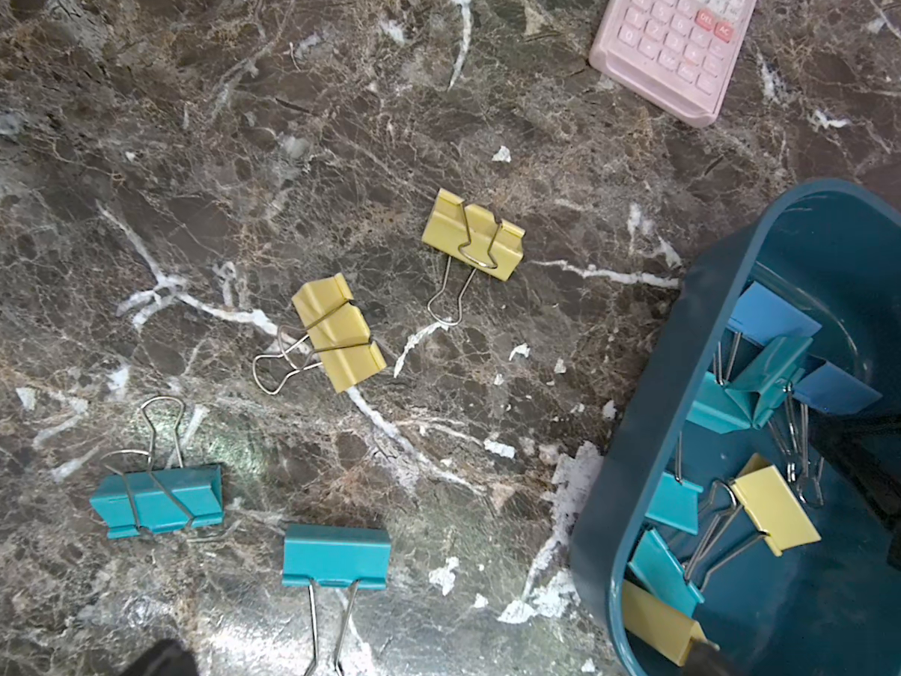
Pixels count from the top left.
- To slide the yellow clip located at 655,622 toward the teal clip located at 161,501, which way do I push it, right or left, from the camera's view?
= left
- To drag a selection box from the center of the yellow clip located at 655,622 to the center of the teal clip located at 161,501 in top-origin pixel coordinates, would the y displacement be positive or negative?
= negative
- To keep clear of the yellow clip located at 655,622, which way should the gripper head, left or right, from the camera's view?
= left
